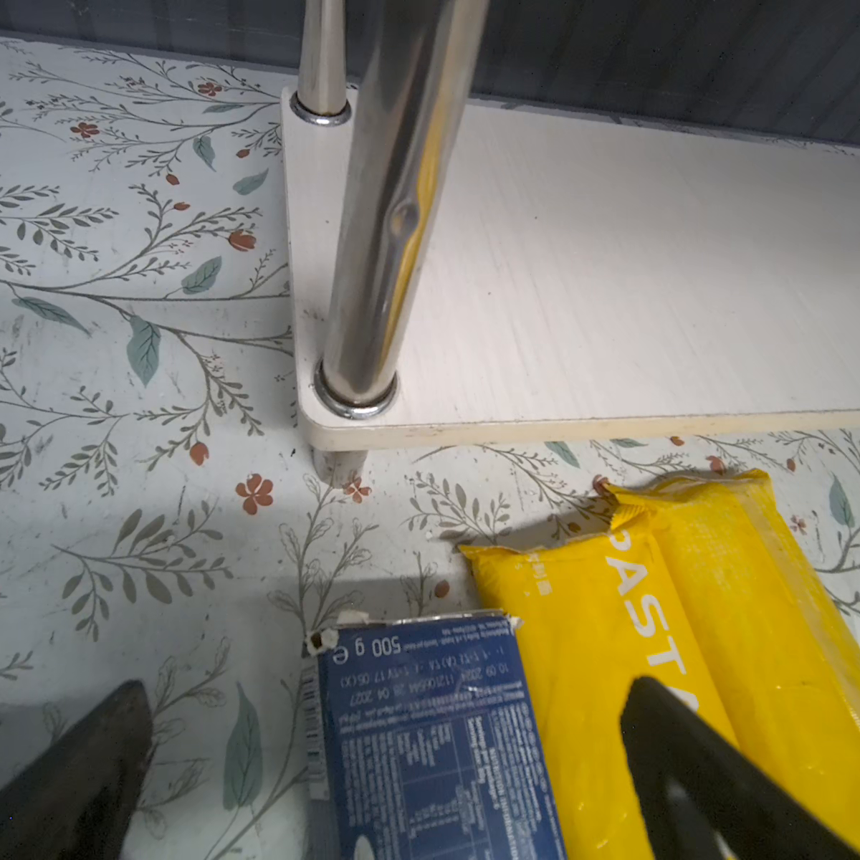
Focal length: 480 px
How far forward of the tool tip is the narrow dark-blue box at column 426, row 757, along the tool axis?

28 mm

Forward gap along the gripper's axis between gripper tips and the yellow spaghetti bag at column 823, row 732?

50 mm

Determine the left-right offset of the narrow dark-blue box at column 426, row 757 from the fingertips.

Right: 13 mm

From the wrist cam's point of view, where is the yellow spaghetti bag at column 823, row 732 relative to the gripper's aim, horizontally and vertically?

Right: 164 mm, down: 88 mm

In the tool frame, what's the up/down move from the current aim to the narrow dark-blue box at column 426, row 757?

Down: 64 mm

